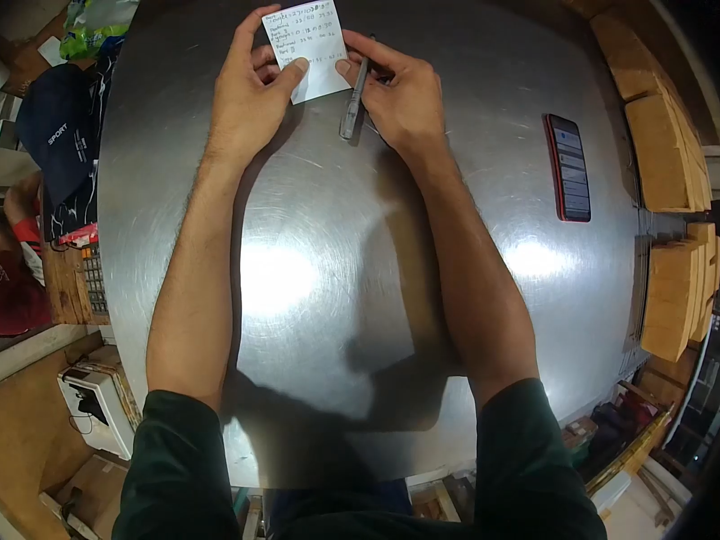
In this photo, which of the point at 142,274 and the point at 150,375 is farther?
the point at 142,274

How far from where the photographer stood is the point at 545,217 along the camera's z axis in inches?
12.42

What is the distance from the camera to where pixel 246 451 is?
29.2 centimetres

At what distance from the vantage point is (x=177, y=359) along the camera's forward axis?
0.652ft

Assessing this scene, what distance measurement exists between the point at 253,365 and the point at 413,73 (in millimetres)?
340

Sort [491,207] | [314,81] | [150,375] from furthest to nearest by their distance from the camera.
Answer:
1. [491,207]
2. [314,81]
3. [150,375]

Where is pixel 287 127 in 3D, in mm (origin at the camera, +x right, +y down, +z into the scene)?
(-74, -152, 259)

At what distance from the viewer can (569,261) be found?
32.9 cm

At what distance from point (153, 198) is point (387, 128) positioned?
264 millimetres

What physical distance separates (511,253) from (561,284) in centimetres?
11.8

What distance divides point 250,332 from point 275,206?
5.49 inches

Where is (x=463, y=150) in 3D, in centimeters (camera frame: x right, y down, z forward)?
(12.9, -14.4, 30.0)

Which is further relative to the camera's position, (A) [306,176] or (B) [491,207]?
(B) [491,207]

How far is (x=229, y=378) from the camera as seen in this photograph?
28.1 centimetres

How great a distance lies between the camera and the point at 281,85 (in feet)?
0.654

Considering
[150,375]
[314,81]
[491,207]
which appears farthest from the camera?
[491,207]

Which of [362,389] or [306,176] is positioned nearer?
[306,176]

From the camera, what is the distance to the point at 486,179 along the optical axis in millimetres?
305

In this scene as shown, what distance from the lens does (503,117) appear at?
30.5cm

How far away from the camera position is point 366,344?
0.304 m

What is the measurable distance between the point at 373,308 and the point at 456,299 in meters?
0.090

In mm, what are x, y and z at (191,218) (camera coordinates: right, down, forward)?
(-140, -44, 200)

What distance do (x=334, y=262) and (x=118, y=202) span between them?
0.908ft
